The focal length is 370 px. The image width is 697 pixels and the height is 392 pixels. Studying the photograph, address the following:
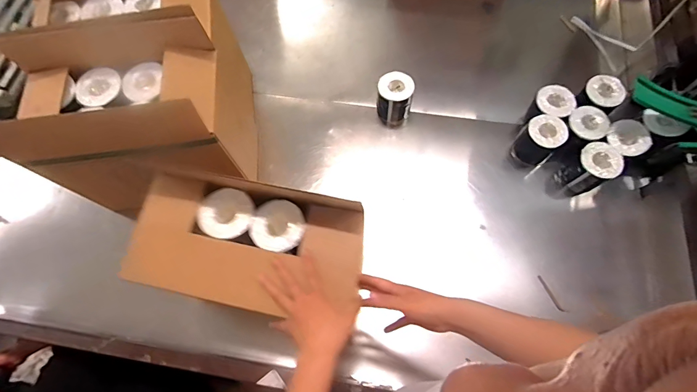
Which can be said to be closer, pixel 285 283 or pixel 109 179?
pixel 285 283

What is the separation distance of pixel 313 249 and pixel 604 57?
115.4 cm

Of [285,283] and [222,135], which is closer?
[285,283]

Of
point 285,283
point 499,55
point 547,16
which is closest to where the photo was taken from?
point 285,283

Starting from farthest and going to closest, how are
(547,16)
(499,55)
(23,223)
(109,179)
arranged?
(499,55) → (547,16) → (23,223) → (109,179)

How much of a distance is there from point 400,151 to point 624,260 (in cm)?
64.2

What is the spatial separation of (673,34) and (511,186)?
55.7 centimetres

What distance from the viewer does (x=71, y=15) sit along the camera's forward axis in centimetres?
81.1

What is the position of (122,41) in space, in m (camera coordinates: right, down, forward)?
(-0.456, -0.312, 0.756)

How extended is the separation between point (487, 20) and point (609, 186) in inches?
27.54

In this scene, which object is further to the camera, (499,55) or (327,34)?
(499,55)

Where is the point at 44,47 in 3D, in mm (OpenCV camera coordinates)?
(-588, -288, 723)

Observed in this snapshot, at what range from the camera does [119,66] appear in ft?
2.596

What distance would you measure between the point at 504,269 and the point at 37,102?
1094 mm

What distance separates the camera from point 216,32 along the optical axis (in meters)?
0.808

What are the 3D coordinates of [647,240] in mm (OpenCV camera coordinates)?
(771, 114, 966)

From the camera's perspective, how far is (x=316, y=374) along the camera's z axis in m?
0.499

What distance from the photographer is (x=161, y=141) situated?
2.355ft

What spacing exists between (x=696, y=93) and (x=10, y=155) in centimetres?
163.2

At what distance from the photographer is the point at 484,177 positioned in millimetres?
1003

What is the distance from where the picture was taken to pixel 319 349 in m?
0.533

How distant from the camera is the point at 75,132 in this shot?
2.320 ft

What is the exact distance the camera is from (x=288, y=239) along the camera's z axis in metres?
0.639
